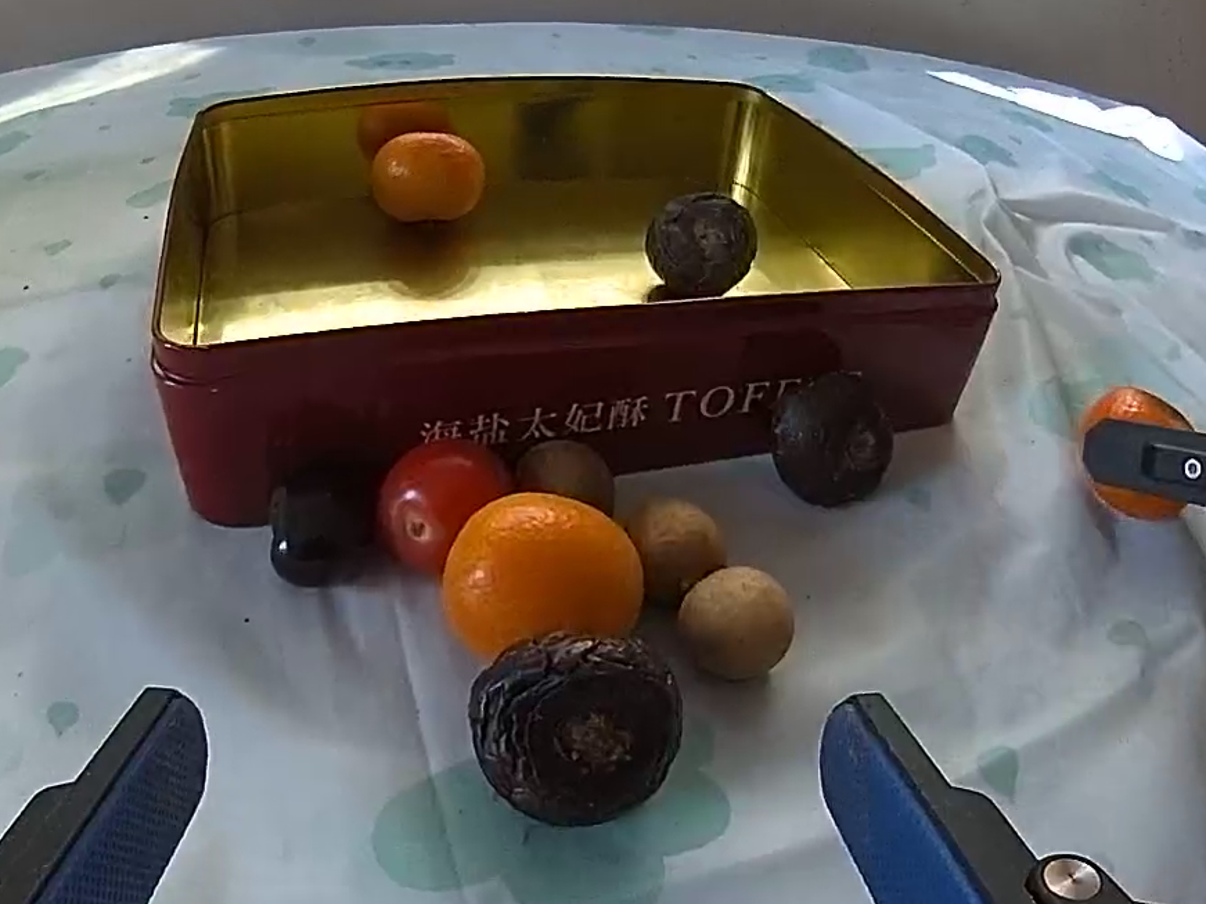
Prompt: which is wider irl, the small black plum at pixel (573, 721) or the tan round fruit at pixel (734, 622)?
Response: the small black plum

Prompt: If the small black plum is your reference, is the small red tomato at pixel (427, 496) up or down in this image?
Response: up

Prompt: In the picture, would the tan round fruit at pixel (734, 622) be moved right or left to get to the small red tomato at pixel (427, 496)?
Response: left

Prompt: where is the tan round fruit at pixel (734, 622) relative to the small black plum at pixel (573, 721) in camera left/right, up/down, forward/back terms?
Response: right 34 mm, up 12 mm, forward 24 mm

